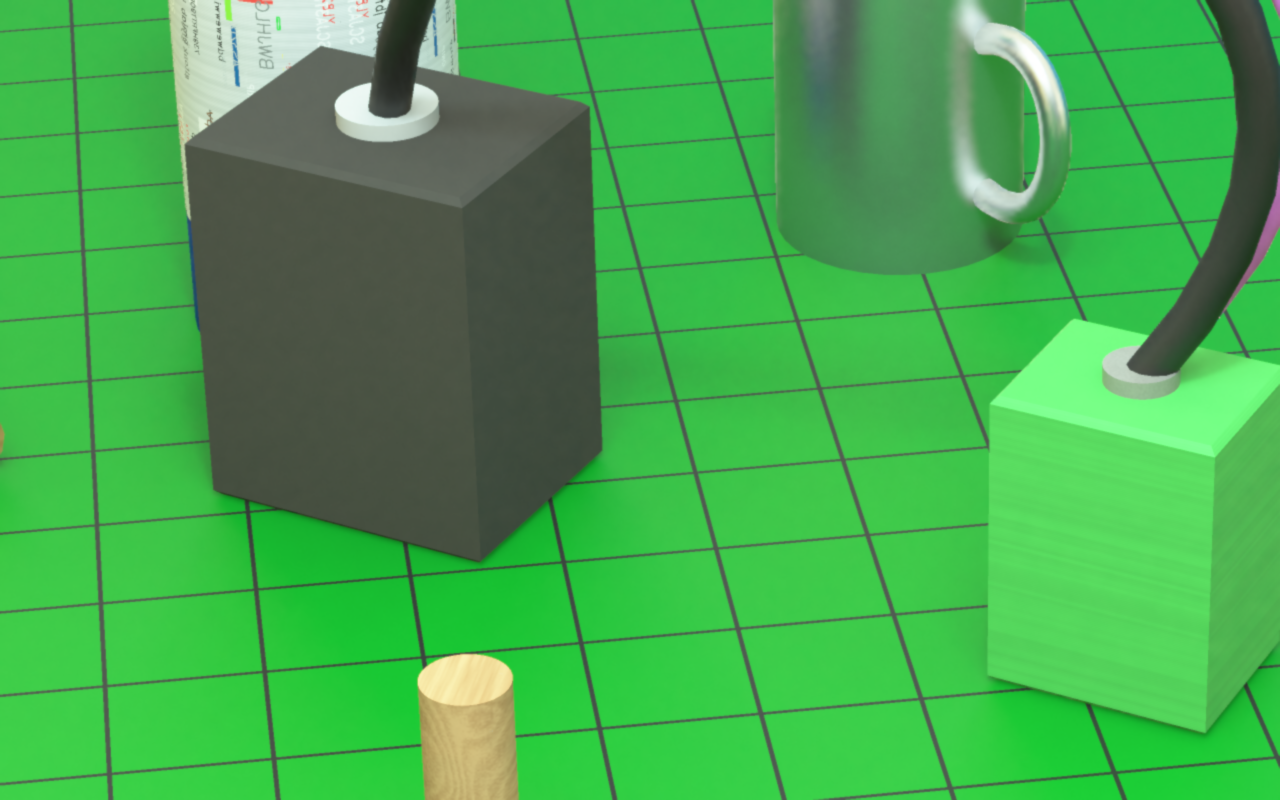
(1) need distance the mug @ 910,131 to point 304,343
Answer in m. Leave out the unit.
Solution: 0.23
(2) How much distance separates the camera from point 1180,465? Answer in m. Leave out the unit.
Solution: 1.26
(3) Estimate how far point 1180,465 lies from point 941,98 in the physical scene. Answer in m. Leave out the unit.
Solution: 0.28
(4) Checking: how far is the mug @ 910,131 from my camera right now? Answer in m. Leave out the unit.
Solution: 1.51
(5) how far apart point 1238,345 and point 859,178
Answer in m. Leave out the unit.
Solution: 0.13
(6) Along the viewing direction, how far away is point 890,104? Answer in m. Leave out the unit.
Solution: 1.50
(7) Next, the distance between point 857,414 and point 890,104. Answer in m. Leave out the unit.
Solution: 0.11
